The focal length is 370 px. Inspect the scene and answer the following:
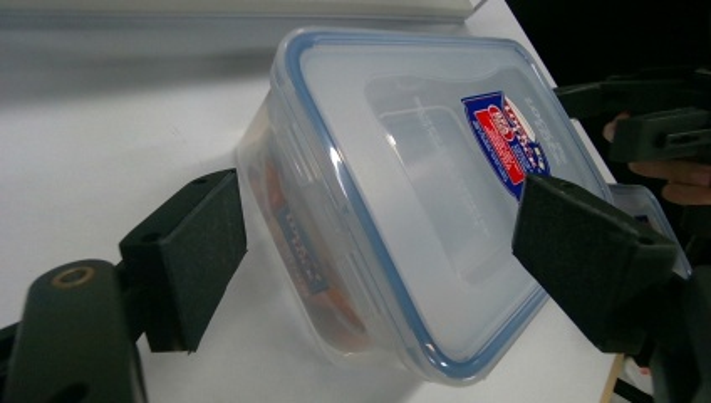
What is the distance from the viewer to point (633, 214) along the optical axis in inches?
11.47

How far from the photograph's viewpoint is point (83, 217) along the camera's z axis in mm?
124

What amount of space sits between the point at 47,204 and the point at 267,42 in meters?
0.134

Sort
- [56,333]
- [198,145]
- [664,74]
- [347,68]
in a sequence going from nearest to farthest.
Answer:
[56,333]
[347,68]
[198,145]
[664,74]

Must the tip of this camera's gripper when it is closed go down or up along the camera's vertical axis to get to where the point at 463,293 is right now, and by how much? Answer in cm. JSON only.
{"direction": "down", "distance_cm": 3.6}

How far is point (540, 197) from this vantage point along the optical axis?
94 mm

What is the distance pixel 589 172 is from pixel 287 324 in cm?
19.1

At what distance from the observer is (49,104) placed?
13.1cm

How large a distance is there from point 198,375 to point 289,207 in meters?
0.066

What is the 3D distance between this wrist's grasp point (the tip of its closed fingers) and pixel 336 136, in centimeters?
2.1

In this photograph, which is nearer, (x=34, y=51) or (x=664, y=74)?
(x=34, y=51)

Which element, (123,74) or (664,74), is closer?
(123,74)

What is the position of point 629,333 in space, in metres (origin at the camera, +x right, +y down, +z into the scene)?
(0.057, 0.027, 0.075)

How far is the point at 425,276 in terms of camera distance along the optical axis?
0.116 m

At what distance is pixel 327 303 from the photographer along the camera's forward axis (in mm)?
138

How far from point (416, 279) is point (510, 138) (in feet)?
0.329

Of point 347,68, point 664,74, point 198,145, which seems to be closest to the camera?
point 347,68

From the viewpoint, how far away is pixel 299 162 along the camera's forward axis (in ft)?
0.398

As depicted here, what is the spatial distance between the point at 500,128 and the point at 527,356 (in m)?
0.148

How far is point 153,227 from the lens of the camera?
7.3cm

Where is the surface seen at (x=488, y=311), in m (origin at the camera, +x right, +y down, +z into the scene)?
(0.046, 0.038, 0.126)

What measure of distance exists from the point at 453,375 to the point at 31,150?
157 mm

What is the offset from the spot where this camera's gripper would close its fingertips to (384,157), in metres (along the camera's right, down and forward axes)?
(0.005, -0.011, 0.018)

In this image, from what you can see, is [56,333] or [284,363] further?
[284,363]

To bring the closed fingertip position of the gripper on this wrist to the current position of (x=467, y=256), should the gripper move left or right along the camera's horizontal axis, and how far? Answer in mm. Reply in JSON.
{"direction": "right", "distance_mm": 35}

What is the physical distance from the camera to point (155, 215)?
78mm

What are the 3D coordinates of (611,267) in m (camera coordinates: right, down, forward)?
(0.053, 0.014, 0.075)
